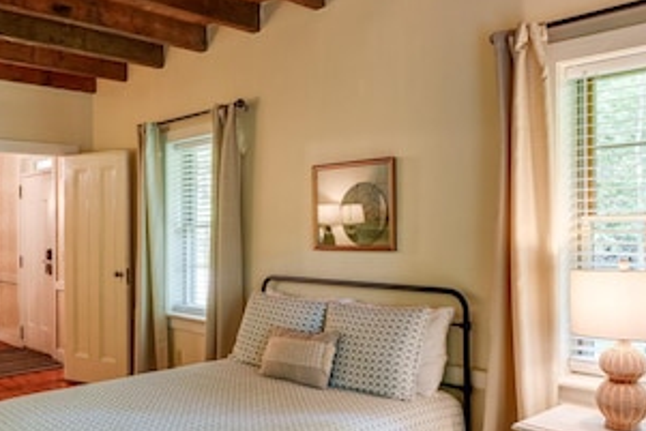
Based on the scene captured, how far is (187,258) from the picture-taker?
4810 mm

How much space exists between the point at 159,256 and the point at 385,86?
7.46 feet

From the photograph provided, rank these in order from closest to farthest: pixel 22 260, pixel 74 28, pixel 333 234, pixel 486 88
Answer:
pixel 486 88, pixel 333 234, pixel 74 28, pixel 22 260

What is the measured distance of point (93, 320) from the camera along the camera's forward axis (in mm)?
5354

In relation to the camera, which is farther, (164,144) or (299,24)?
(164,144)

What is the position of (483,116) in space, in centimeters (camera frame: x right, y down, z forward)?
(74, -45, 301)

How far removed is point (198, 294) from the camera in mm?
4772

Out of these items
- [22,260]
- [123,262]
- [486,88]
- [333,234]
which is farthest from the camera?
[22,260]

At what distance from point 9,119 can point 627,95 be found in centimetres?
471

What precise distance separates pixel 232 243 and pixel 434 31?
185cm

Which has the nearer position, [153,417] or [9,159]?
[153,417]

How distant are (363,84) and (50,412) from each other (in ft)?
7.29

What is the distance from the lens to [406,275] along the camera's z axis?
10.9ft

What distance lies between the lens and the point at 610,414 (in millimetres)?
2296

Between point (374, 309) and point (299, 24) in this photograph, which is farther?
point (299, 24)

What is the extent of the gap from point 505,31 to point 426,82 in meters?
0.48

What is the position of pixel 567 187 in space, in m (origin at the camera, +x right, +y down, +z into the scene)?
(1.03, -0.12, 2.77)

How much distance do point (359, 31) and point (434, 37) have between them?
20.1 inches

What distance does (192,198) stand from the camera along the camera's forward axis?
4797 millimetres

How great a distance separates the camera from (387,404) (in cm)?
275

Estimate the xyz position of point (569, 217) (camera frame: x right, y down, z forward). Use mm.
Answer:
(1042, 11, 2767)

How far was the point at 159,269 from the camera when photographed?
4.77 metres

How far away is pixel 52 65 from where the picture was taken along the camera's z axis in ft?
16.1
